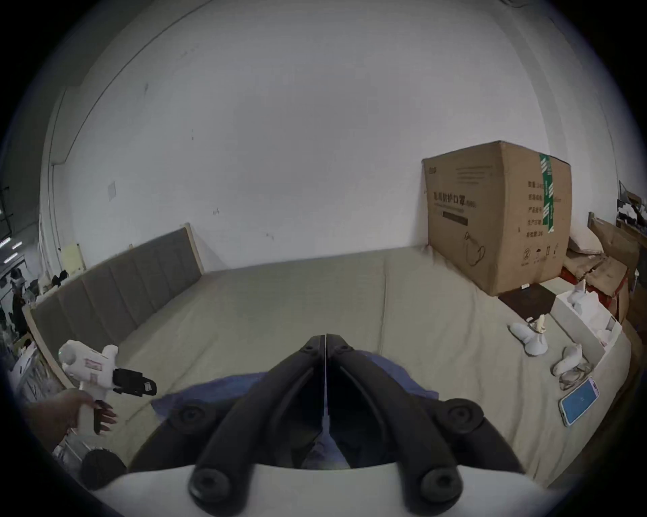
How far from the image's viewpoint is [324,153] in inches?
35.62

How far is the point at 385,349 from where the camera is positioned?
403mm

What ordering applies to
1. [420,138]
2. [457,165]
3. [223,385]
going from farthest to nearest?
[420,138], [457,165], [223,385]

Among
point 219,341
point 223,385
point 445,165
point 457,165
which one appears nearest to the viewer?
point 223,385

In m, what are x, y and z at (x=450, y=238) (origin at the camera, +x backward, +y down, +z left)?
(-0.753, -0.093, -0.581)

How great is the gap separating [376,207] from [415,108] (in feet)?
2.050

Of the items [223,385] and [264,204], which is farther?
[264,204]

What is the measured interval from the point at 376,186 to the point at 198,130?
1.170 metres

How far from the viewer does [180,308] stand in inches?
29.26

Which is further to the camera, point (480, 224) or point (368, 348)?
point (480, 224)

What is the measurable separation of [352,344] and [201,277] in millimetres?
1145

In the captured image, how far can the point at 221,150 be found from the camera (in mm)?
918

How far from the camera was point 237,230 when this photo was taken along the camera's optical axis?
1.093 metres

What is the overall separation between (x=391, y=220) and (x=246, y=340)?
907 mm

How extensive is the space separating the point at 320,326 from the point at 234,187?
3.052 ft

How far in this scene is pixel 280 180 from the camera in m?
0.973

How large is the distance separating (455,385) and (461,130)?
1236 mm

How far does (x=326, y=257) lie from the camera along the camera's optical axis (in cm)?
107.6

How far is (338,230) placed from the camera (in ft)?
3.441

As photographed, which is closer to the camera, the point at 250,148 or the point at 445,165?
the point at 445,165

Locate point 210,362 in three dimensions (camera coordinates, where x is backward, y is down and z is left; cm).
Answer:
(-42.2, 28.7, 31.4)

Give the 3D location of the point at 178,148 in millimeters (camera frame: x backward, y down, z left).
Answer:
(-905, -748, 982)

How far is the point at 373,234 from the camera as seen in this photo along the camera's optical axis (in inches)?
40.98
